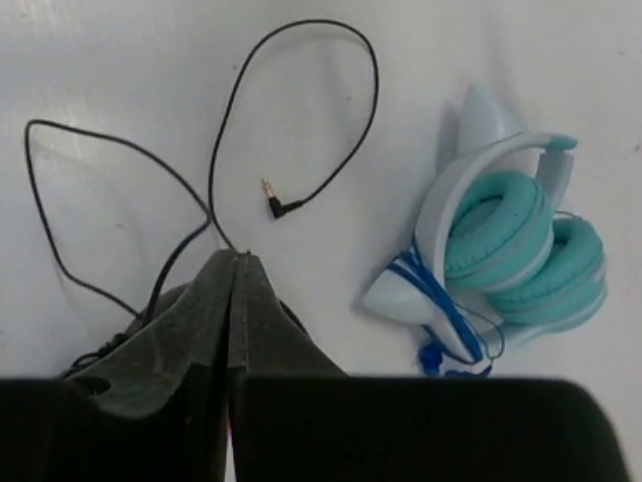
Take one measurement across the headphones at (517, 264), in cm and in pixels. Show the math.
Actual span ≈ 13.5 cm
Edges: (420, 215), (600, 307)
Span in pixels = √((600 − 420)² + (307 − 215)²) = 202 px
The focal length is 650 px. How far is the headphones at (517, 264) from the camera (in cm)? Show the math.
Depth = focal length × actual span ÷ span in pixels = 650 × 13.5 ÷ 202 = 43.4 cm
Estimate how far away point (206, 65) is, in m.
0.415
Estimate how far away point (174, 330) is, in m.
0.096
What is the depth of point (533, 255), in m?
0.409
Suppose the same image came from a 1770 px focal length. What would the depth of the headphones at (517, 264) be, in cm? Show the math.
Depth = focal length × actual span ÷ span in pixels = 1770 × 13.5 ÷ 202 = 118.3 cm
